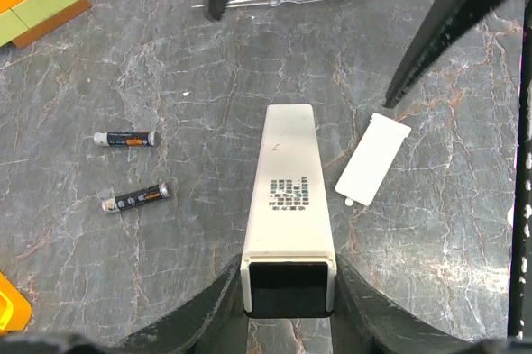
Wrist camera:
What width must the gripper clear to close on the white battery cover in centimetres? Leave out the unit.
2.4
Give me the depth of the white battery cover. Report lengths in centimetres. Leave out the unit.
24.5
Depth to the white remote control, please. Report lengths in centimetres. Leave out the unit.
14.6
